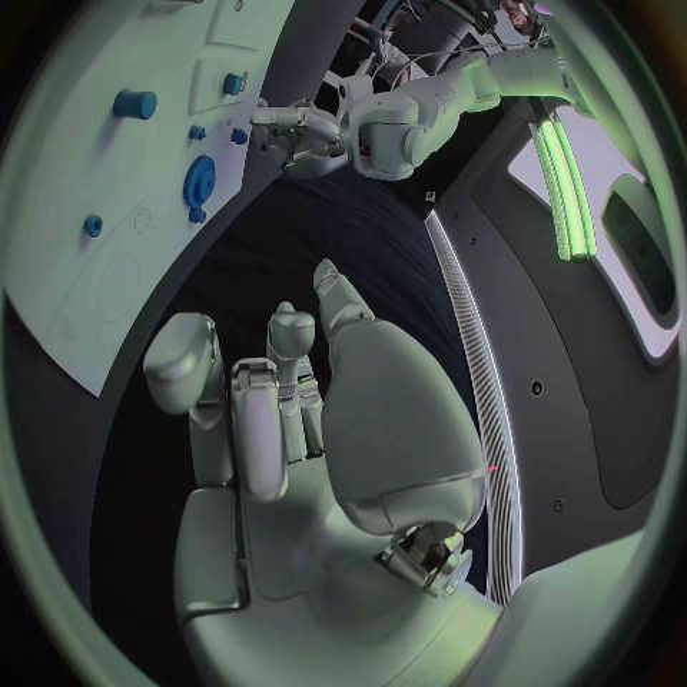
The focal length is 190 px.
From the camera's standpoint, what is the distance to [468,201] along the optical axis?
1.814 metres

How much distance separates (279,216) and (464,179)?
2593 millimetres

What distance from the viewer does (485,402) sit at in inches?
44.66

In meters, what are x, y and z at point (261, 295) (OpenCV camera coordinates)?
(-0.306, -0.156, 0.726)

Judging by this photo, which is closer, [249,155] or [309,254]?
[249,155]

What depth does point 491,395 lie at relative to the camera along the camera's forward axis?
3.660ft

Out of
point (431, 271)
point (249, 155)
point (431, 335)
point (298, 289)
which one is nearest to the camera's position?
point (249, 155)

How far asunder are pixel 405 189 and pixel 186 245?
10.194 feet

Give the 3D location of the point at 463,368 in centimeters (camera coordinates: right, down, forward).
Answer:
(99.8, 15.4, 135.4)

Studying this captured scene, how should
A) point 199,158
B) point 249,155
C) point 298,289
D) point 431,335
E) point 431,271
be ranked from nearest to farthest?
point 199,158 → point 249,155 → point 298,289 → point 431,335 → point 431,271

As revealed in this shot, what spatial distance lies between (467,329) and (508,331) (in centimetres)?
39.2

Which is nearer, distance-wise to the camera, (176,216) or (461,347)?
(176,216)

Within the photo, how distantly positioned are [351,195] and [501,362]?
1.696 meters

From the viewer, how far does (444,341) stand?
1347 mm

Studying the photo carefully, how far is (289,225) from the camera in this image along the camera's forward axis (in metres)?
0.982

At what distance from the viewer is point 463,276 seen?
1.683 metres

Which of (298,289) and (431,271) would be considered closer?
(298,289)

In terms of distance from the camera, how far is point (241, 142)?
22.1 cm

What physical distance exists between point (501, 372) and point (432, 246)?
162.6 cm

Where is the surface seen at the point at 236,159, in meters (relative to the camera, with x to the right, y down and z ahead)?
(-0.184, -0.269, 0.262)

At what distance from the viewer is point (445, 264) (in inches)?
76.89

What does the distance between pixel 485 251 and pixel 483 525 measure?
6.025ft

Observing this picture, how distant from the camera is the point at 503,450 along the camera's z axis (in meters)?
0.892
